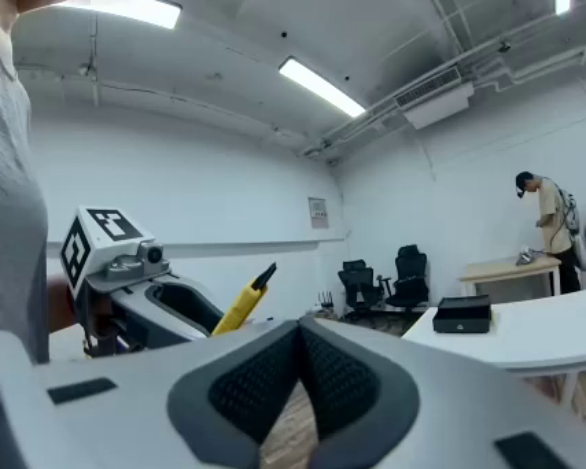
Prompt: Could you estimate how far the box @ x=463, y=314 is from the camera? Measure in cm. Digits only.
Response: 74.9

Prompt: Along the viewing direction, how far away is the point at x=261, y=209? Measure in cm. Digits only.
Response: 278.6

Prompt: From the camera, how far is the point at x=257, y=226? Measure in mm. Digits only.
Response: 2710

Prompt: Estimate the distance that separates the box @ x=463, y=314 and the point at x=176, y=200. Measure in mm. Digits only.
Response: 2574

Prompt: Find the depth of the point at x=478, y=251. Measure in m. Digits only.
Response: 2.187

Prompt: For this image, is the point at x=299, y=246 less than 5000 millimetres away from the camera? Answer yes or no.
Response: Yes

